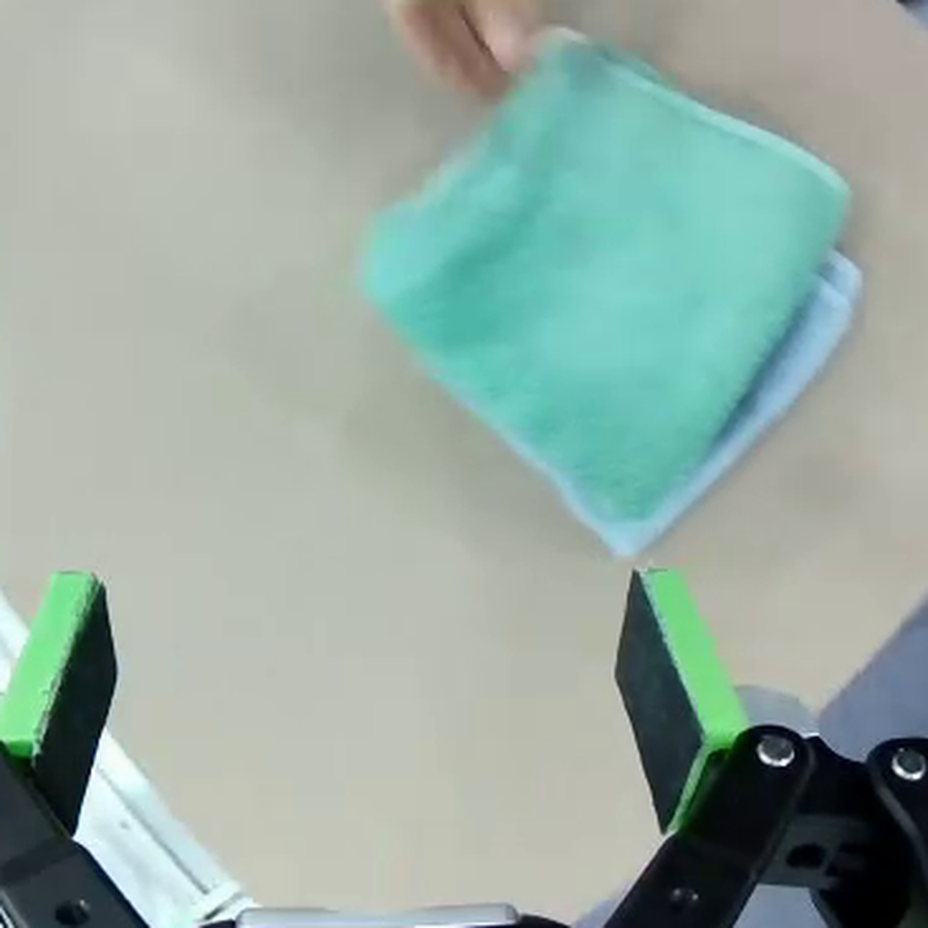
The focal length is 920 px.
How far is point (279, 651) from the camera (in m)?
0.46
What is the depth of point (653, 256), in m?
0.39
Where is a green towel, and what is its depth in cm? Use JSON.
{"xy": [600, 271], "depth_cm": 39.5}
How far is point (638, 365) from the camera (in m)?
0.38
